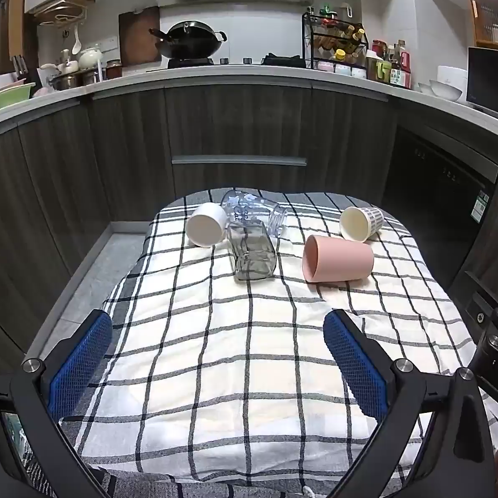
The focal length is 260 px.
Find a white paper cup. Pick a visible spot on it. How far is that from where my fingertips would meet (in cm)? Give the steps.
Where the fingertips would meet: at (217, 305), depth: about 13.1 cm
White paper cup: at (205, 227), depth: about 45.9 cm
Ahead = object depth - fingertip depth = 45.9 - 13.1 = 32.8 cm
Right of the fingertips: about -2.2 cm
Down from the fingertips: about -5.4 cm
Straight-line distance = sqrt(ahead^2 + right^2 + down^2) = sqrt(32.8^2 + (-2.2)^2 + (-5.4)^2) = 33.3 cm
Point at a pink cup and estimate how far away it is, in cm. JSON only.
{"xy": [330, 257], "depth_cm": 35.7}
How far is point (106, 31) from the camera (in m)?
1.151
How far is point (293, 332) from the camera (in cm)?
32.0
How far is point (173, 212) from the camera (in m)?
0.595
